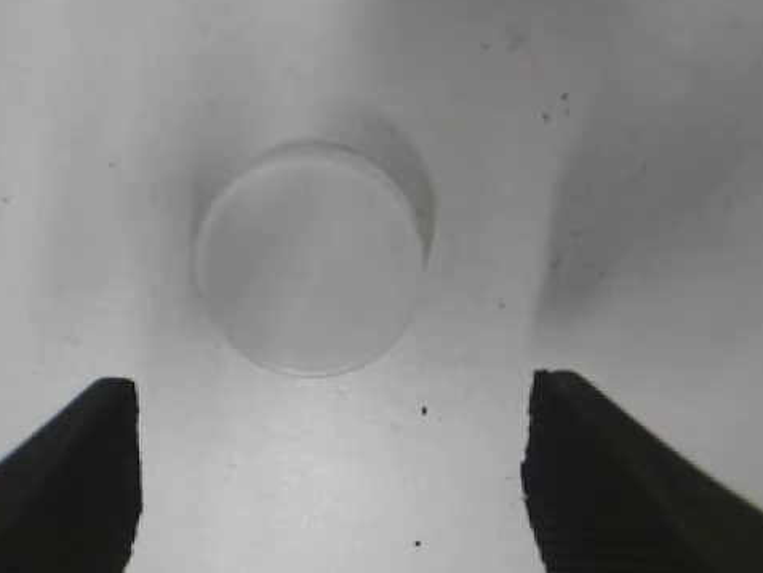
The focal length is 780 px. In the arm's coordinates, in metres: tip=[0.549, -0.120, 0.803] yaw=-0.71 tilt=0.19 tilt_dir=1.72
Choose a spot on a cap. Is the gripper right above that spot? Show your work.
Cap: at (312, 258)
Going straight down, the gripper lands at: (349, 376)
Error right in the picture ≈ -0.007 m
Error up in the picture ≈ 0.020 m
Picture right, in the arm's axes = (cos(yaw), sin(yaw)) = (cos(-0.71), sin(-0.71)) = (0.758, -0.652)
Picture up, in the arm's axes = (-sin(yaw), cos(yaw)) = (0.652, 0.758)
Move = error right · picture right + error up · picture up = -0.007 · (0.758, -0.652) + 0.020 · (0.652, 0.758) = (0.008, 0.020) m
New position = tip + move = (0.549, -0.120) + (0.008, 0.020) = (0.557, -0.100) m
Distance to move = √(0.008² + 0.020²) = 0.022 m
Lined up (within 0.02 m)? 0.022 ≥ 0.02, so no
